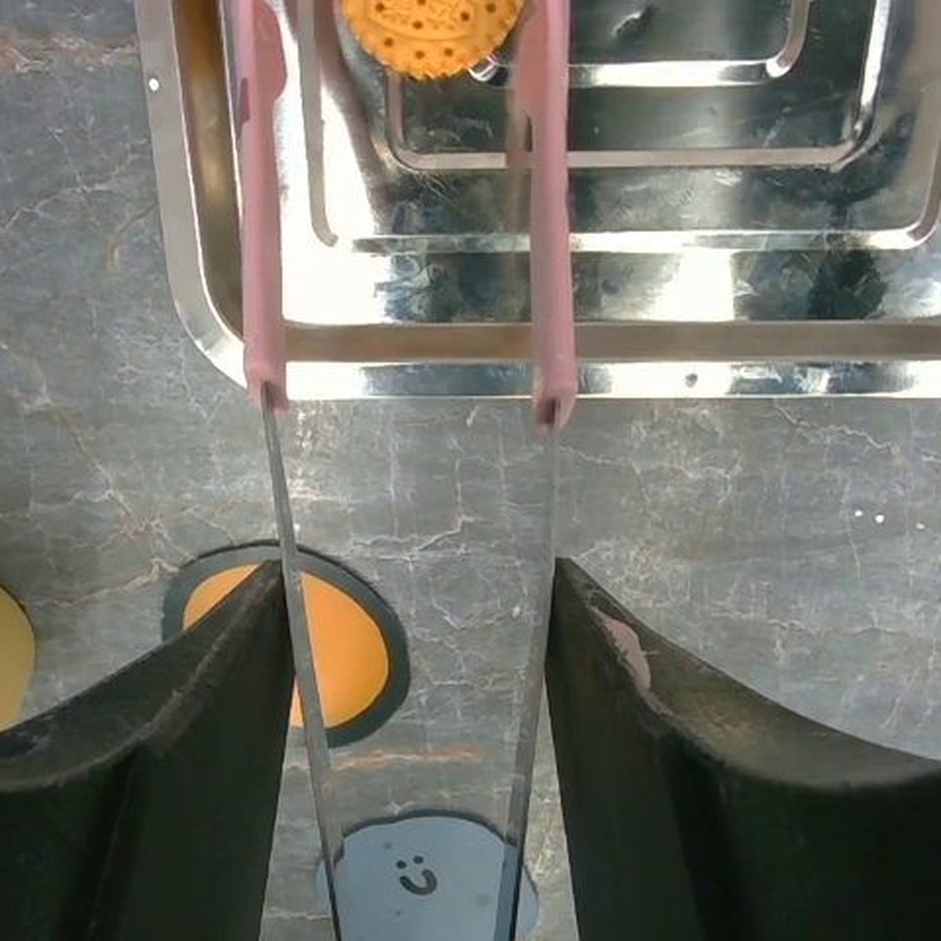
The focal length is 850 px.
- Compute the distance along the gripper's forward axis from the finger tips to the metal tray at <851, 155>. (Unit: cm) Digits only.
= 13.4
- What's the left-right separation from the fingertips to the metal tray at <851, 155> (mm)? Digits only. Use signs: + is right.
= 119
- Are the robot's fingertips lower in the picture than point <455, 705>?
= no
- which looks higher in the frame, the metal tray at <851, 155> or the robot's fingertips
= the metal tray at <851, 155>
